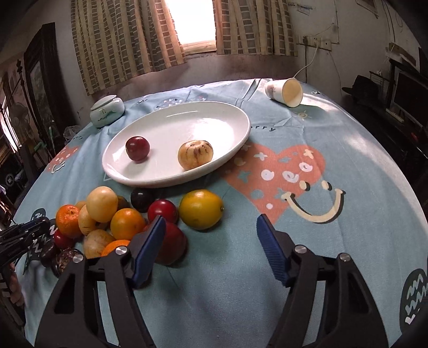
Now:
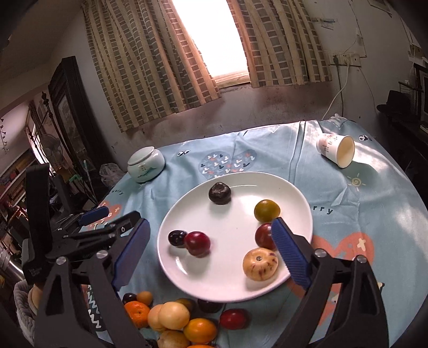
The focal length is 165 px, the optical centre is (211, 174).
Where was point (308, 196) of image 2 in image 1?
[251, 117]
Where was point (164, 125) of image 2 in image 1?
[129, 89]
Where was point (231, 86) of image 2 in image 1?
[198, 53]
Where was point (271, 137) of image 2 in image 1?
[225, 87]
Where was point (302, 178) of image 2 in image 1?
[247, 108]
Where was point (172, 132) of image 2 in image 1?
[136, 95]
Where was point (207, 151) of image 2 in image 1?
[164, 97]
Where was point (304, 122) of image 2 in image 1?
[259, 79]
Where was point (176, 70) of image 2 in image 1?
[148, 35]
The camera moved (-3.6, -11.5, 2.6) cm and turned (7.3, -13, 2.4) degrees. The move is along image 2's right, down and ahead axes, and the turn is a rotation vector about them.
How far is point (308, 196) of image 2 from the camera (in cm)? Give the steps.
In image 1: (251, 117)
Lens distortion: too large to triangulate
Depth ≈ 26.6 cm
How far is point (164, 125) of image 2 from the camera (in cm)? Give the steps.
In image 1: (129, 89)
Lens distortion: too large to triangulate
Depth ≈ 117.4 cm
